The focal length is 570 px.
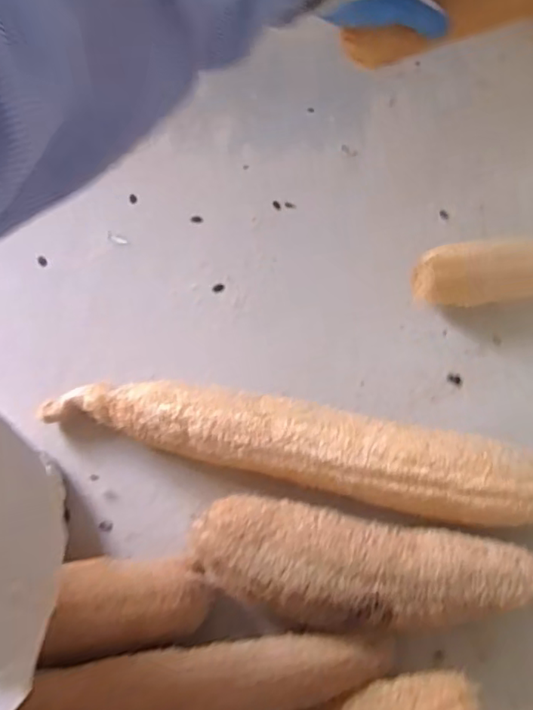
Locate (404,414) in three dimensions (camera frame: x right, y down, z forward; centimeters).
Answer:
(14.0, 5.7, 56.2)

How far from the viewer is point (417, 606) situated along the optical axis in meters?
0.44

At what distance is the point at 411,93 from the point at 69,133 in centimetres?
55.1

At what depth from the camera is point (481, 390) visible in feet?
1.83

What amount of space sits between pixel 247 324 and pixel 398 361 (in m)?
0.17

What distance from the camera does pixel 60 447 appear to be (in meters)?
0.59

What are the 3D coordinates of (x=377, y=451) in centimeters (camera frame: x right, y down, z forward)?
(9.6, 7.9, 48.0)

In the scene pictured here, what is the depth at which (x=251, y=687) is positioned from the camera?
0.44m

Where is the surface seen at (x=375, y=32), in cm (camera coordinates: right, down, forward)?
(9.4, -27.9, 45.0)

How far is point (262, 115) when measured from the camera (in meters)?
0.71

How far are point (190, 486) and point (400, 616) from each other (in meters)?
0.22

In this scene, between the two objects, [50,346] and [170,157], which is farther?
[170,157]

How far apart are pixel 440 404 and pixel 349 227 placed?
232mm

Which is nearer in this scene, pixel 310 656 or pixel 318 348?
pixel 310 656

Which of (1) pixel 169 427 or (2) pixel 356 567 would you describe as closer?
(2) pixel 356 567

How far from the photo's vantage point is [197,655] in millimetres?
454

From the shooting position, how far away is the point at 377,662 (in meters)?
0.46

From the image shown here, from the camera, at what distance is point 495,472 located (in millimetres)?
462

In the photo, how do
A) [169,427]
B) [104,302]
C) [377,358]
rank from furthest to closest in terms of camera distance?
1. [104,302]
2. [377,358]
3. [169,427]

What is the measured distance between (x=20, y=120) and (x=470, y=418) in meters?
0.46

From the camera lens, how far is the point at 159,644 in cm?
46.8

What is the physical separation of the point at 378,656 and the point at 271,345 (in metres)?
0.29

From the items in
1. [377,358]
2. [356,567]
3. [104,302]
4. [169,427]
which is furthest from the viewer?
[104,302]
